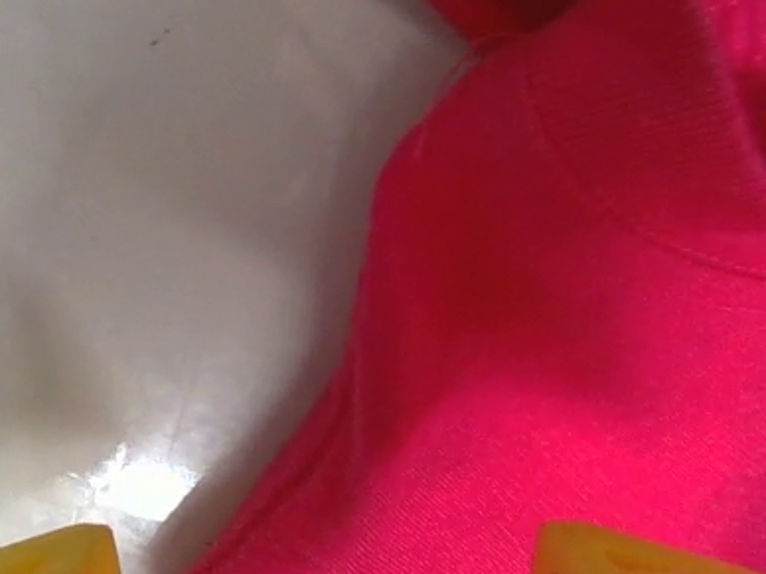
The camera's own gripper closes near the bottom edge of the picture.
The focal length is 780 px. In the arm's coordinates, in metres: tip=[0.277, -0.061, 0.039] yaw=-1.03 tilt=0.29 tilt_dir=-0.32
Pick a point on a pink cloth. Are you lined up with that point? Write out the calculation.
Pink cloth: at (652, 304)
Spot straight below the gripper: (298, 488)
Offset right in the image ≈ 0.047 m
Offset up in the image ≈ 0.026 m
Image right, in the arm's axes = (cos(yaw), sin(yaw)) = (cos(-1.03), sin(-1.03)) = (0.515, -0.857)
Image up, in the arm's axes = (-sin(yaw), cos(yaw)) = (0.857, 0.515)
Move = offset right × image right + offset up × image up = 0.047 × (0.515, -0.857) + 0.026 × (0.857, 0.515) = (0.046, -0.027) m
Goal = tip + move = (0.277, -0.061) + (0.046, -0.027) = (0.323, -0.088) m
Distance to move = √(0.046² + (-0.027)²) = 0.053 m
Lined up (within 0.02 m)? 0.053 ≥ 0.02, so no
